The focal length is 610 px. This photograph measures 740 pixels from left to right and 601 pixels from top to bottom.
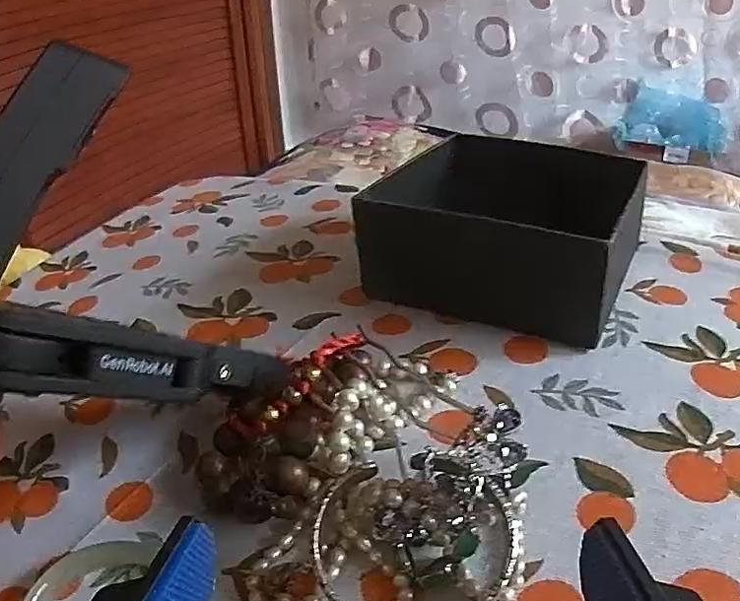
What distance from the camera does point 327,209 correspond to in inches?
17.36

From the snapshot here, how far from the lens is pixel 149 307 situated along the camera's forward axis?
34.3cm

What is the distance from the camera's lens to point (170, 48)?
45.67 inches

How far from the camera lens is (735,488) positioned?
189mm

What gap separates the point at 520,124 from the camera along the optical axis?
2115 mm

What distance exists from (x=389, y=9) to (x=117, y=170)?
1410 millimetres

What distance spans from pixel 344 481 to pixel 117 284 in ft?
0.829

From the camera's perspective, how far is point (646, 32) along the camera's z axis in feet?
5.841

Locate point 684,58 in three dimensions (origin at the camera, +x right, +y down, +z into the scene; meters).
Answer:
(1.055, -0.865, 1.770)

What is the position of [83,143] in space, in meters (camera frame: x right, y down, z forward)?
(-0.084, -0.048, 0.161)

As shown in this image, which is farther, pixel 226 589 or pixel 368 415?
pixel 368 415

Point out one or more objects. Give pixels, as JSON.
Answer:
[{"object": "pale green jade bangle", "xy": [57, 587]}]

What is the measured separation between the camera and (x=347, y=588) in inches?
6.92

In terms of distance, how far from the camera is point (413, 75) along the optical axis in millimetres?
2191

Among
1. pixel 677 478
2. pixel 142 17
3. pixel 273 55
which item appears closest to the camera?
pixel 677 478

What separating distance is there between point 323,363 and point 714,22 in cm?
208.5

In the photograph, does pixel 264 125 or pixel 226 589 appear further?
pixel 264 125

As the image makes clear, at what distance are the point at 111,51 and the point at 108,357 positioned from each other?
1081mm
